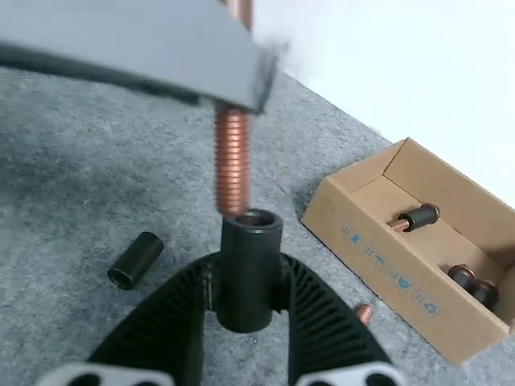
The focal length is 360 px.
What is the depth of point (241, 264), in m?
0.111
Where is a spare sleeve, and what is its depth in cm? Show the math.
Pixel: (135, 259)
Opposite edges: (117, 285), (156, 234)
Span in pixels = √((156 - 117)² + (285 - 234)²) = 64 px
Actual span ≈ 3.8 cm
Depth = focal length × actual span / span in pixels = 360 × 3.8 / 64 = 21.4 cm
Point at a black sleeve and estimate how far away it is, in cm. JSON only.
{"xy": [250, 245], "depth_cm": 10.8}
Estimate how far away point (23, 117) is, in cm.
29.7
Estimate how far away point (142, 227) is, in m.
0.252
